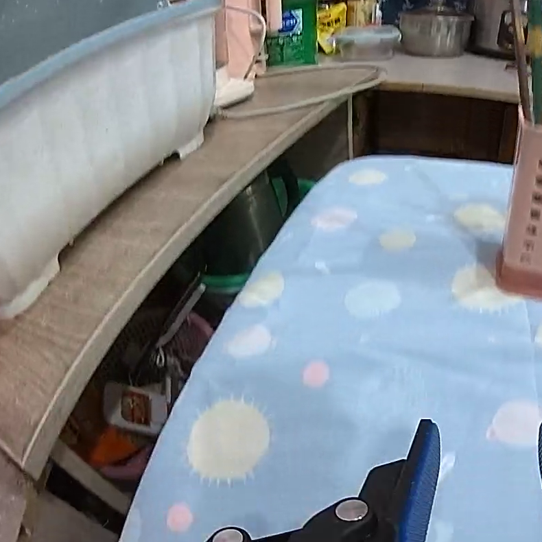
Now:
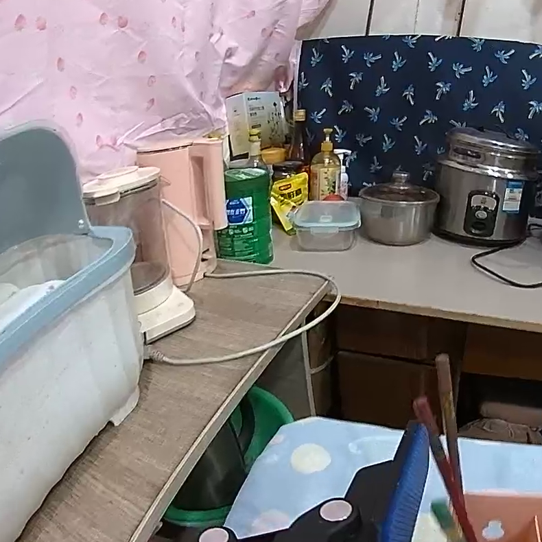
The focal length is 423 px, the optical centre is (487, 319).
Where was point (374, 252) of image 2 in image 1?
[414, 61]
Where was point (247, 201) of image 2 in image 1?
[297, 13]
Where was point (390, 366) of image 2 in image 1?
hidden
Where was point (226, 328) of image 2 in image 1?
[285, 96]
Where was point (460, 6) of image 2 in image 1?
out of view
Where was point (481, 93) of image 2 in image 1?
out of view
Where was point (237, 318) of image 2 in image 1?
[294, 91]
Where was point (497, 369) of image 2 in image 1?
hidden
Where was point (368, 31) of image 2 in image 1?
out of view
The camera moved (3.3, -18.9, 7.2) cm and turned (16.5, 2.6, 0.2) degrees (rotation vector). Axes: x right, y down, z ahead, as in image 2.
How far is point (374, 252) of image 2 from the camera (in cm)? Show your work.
Match in image 1: (414, 61)
Lens distortion: too large to triangulate
Depth by eye ≈ 88.8 cm
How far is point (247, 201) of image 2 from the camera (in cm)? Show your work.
Match in image 1: (297, 13)
Lens distortion: too large to triangulate
Depth by eye ≈ 66.2 cm
